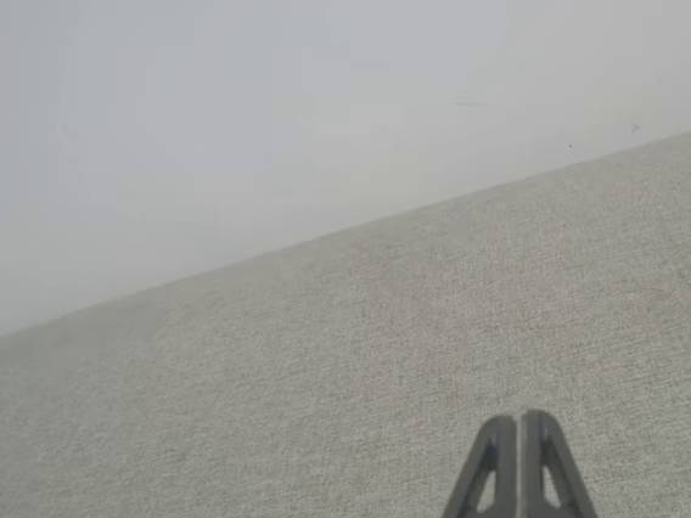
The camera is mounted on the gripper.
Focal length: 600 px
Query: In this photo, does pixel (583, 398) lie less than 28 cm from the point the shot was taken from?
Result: yes
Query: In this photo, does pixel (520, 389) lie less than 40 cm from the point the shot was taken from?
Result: yes
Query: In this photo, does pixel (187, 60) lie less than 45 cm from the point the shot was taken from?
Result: no
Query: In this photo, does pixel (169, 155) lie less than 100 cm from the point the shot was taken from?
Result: yes
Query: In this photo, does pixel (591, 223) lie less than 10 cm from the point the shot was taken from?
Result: no
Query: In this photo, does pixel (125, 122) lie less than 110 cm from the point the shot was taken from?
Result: yes
